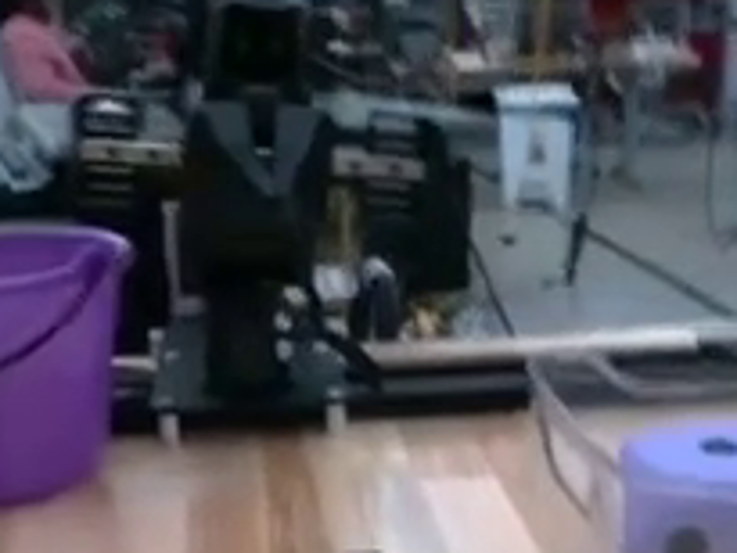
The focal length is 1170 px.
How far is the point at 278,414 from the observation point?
751 millimetres

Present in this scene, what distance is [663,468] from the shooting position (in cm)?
45.9

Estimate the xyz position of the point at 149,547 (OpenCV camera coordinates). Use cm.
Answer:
(-11.3, 13.9, 58.6)

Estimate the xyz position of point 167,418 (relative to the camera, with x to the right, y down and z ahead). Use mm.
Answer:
(-129, 91, 738)

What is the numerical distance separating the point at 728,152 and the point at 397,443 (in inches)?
200.59

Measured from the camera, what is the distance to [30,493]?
25.02 inches

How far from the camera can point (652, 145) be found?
555.7 centimetres

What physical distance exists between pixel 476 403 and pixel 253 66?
0.301m

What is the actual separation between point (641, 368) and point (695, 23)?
4.924 meters

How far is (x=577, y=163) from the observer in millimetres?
5517

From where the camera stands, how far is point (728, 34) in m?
5.488

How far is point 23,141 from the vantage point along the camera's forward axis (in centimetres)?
148.0

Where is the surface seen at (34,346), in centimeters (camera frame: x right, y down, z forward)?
(-17.3, 3.6, 59.6)

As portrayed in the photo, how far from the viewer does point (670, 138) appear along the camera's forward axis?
554.9 cm

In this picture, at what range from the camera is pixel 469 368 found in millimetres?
841

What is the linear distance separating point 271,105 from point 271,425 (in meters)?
0.244
